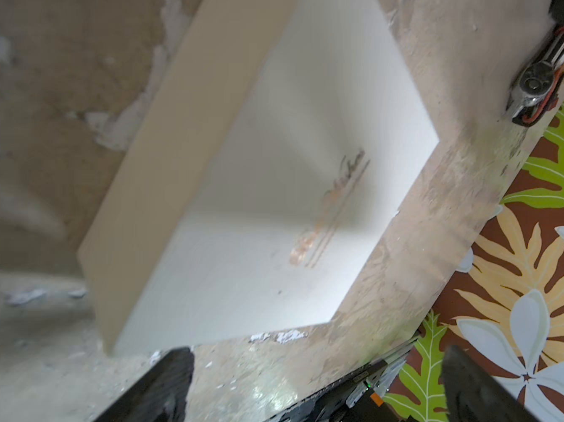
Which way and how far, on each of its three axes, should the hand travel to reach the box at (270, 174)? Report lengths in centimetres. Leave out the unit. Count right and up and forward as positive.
[-1.2, +6.4, -0.1]
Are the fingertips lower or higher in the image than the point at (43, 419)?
higher
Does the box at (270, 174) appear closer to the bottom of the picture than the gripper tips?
no
